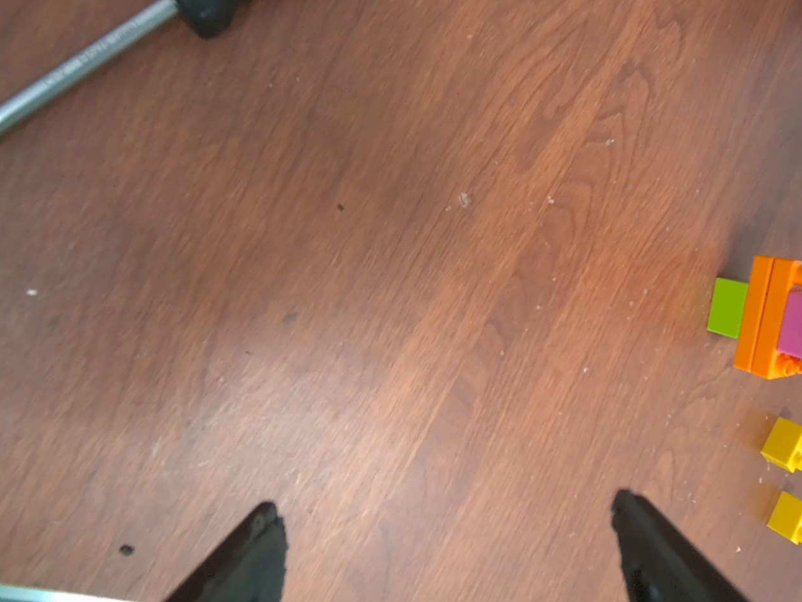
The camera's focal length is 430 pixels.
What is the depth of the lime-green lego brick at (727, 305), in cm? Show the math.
True span ~ 3.2 cm
Opposite edges: (722, 334), (732, 281)
Span in the image = sqrt((732 - 722)**2 + (334 - 281)**2) = 54 px
Depth = focal length * true span / span in the image = 430 * 3.2 / 54 = 25.5 cm
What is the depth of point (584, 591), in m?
0.258
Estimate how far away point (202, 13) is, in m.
0.111
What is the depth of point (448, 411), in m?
0.191
